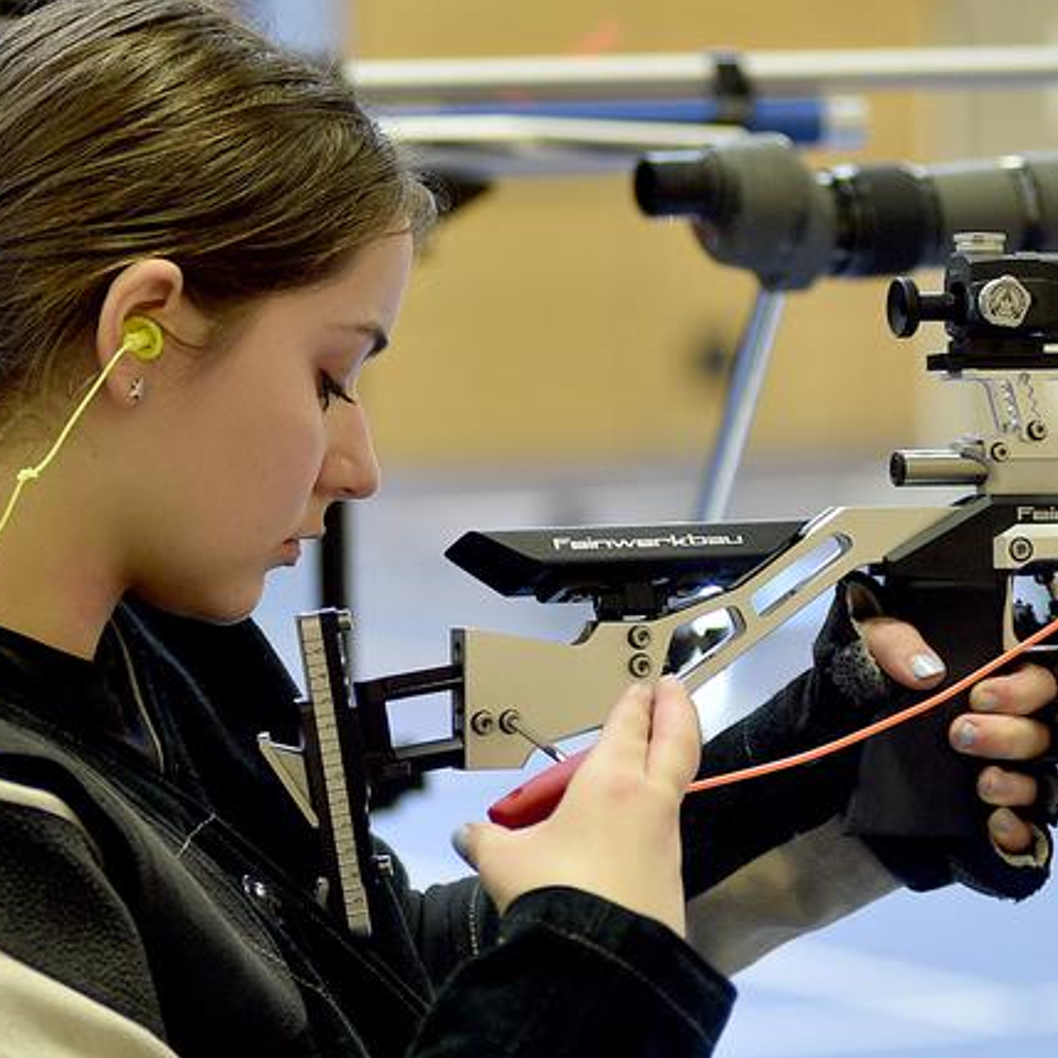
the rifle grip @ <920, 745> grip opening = 4.7 cm
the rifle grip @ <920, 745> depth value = 160.4 cm
